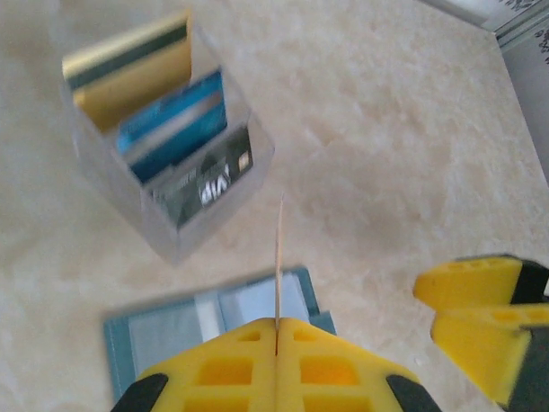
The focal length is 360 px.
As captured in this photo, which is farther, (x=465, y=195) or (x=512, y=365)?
(x=465, y=195)

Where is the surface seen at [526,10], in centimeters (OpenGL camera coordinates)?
(48.5, 37.6, -67.8)

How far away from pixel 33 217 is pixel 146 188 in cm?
7.6

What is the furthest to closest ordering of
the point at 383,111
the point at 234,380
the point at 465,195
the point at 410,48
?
the point at 410,48
the point at 465,195
the point at 383,111
the point at 234,380

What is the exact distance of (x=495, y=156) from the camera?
54.1 centimetres

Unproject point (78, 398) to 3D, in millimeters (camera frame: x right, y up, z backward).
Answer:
(-112, -110, -199)

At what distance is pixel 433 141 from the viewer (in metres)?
0.46

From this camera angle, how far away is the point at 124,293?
226 millimetres

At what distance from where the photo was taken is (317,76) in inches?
14.96

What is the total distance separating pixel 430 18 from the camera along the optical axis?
0.56 meters

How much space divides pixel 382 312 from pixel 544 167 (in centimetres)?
52.1

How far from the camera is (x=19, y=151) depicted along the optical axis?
0.22m

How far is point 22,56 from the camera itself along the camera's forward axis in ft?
0.77

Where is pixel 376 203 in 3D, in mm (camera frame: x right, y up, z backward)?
(107, 2, -372)

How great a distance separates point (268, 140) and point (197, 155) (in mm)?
105

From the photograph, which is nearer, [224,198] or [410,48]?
[224,198]

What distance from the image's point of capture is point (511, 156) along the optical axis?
571 millimetres

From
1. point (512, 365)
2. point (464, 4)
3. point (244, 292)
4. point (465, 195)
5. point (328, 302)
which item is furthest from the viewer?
point (464, 4)

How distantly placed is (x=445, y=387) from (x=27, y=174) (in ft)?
1.32

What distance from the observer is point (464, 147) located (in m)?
0.50

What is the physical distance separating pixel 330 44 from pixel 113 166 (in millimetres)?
306

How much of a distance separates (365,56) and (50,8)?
333mm

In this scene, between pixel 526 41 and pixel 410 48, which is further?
pixel 526 41
